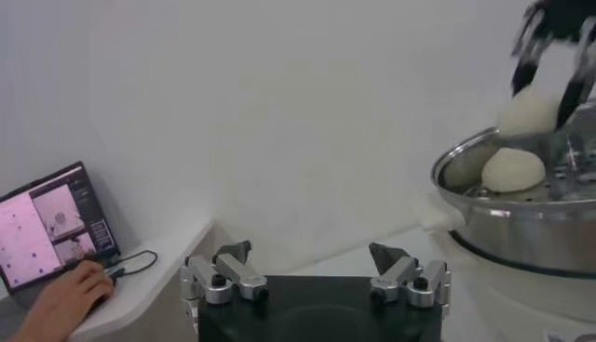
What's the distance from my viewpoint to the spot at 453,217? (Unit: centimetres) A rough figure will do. 35 centimetres
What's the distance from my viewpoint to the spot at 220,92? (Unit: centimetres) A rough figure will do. 69 centimetres
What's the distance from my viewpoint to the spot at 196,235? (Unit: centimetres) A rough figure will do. 68 centimetres
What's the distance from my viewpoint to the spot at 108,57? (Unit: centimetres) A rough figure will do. 70 centimetres
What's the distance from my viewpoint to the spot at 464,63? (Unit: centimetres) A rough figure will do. 64 centimetres
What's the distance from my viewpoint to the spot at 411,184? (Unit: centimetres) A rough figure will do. 71 centimetres
